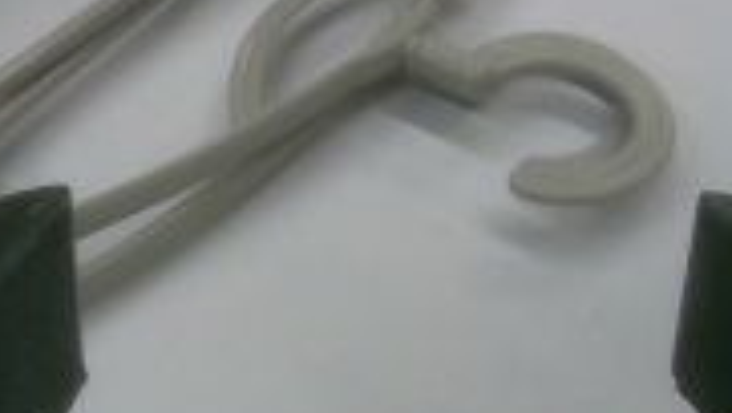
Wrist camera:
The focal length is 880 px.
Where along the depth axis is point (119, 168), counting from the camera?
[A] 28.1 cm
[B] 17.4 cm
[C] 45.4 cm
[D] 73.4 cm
[A] 28.1 cm
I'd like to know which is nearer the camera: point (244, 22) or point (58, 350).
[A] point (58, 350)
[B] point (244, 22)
[A] point (58, 350)
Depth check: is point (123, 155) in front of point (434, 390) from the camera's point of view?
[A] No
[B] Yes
[A] No
